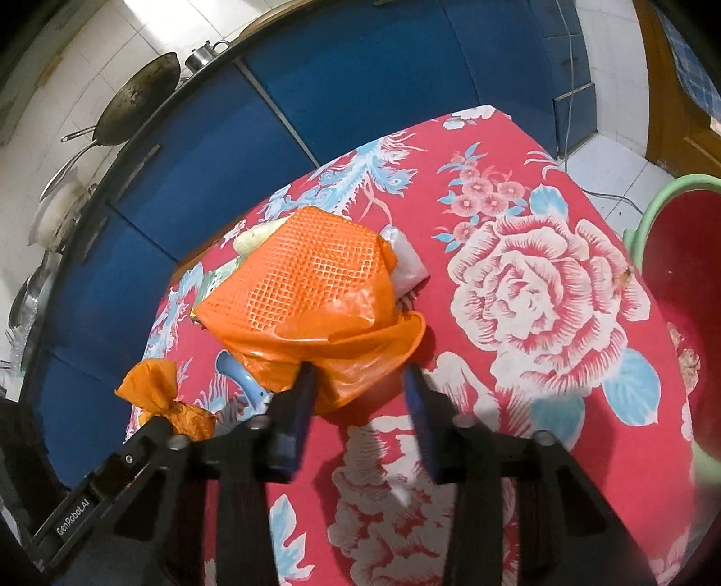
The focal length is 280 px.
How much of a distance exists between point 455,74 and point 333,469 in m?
0.766

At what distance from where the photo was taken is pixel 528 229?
14.4 cm

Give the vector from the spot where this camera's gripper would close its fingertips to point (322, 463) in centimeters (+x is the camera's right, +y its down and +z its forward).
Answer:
(-2.1, 5.5, 0.5)

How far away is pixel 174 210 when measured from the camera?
0.463 metres

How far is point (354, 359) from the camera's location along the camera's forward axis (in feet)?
0.389

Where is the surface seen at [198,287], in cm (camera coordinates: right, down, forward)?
(-22.0, -1.6, 33.5)

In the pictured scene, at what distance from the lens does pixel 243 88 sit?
1.210ft

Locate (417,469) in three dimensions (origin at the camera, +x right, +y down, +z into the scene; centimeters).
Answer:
(2.8, 8.1, 11.1)

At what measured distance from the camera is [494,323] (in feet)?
0.424

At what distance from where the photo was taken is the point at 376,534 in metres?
0.100

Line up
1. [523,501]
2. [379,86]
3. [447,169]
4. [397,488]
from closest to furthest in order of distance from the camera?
1. [523,501]
2. [397,488]
3. [447,169]
4. [379,86]

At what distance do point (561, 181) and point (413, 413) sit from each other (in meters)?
0.185

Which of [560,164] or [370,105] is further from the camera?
[560,164]

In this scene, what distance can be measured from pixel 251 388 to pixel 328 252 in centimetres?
11.5

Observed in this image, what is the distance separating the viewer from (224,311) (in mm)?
127

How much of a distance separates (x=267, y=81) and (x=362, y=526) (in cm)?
61.3

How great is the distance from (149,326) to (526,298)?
0.798 meters

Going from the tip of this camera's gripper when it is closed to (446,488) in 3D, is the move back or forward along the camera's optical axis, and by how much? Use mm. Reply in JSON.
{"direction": "back", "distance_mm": 30}

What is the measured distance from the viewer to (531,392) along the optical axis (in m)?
0.103

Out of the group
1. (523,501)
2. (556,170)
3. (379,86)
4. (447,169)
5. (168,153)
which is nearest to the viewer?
(523,501)

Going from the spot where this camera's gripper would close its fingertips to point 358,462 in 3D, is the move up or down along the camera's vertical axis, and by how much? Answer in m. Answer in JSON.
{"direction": "down", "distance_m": 0.048}

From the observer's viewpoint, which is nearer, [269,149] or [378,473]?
[378,473]

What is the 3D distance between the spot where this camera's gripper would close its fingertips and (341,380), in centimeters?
1.3

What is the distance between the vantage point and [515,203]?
157 mm

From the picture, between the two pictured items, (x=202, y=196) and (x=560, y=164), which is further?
(x=560, y=164)

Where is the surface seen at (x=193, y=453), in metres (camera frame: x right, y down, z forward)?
(-0.051, 0.048, 0.065)

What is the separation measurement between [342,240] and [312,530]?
0.160 meters
